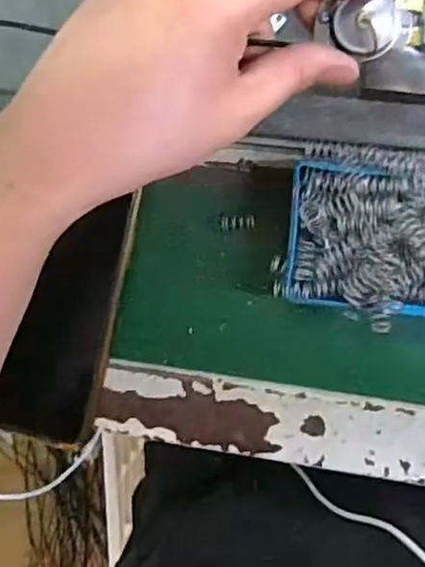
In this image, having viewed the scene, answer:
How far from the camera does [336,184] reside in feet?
0.980

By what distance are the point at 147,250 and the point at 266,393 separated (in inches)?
3.93

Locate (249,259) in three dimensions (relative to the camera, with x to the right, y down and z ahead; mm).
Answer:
(20, -14, 343)

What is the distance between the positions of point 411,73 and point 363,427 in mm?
184

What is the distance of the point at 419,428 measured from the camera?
0.340m

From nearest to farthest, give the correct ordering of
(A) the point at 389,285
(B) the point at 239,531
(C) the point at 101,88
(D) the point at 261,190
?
(C) the point at 101,88, (A) the point at 389,285, (D) the point at 261,190, (B) the point at 239,531

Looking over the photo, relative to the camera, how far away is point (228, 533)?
1.323ft

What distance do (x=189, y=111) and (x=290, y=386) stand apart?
7.40 inches

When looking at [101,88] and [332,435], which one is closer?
[101,88]

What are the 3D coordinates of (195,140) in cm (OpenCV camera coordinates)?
(-0.6, -5.1, 21.5)

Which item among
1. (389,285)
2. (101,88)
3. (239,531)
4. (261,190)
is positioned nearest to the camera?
(101,88)

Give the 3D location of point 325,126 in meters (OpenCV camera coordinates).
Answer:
(0.055, -0.076, 0.294)

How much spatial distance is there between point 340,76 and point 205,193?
119 millimetres

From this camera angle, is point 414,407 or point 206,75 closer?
point 206,75

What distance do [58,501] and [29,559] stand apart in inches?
3.89

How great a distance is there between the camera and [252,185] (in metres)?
0.333

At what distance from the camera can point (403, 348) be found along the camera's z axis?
0.338 metres

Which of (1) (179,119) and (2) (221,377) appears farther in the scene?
(2) (221,377)

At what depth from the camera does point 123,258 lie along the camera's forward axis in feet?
1.122

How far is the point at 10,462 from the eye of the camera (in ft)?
3.576

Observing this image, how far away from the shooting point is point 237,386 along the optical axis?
1.147 feet

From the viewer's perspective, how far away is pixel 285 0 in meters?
0.195

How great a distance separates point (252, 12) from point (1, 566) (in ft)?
3.734
